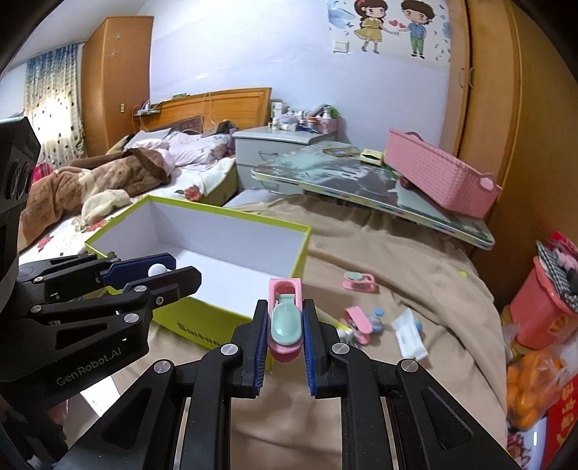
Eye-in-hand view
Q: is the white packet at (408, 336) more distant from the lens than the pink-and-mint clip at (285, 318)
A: Yep
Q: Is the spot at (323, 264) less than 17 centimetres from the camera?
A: Nope
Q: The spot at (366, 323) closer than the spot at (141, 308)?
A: Nope
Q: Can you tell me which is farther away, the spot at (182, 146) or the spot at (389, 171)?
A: The spot at (182, 146)
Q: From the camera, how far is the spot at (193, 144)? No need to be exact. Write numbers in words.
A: One hundred fifteen centimetres
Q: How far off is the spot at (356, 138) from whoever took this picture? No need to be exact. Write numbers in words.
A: One hundred twenty centimetres
